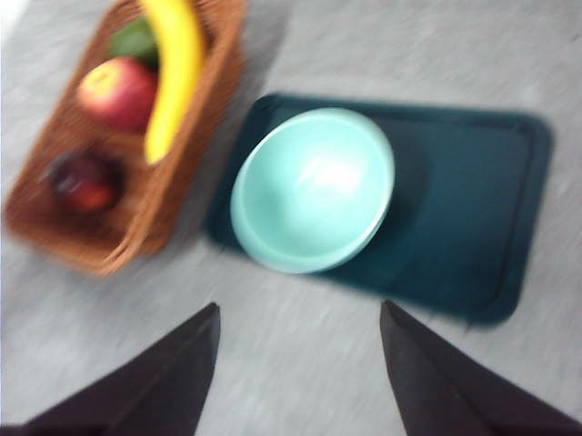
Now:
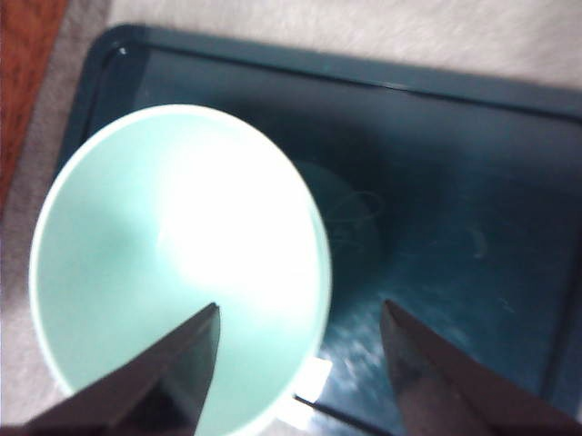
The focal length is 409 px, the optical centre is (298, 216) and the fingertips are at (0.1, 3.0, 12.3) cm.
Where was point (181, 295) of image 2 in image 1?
[305, 213]
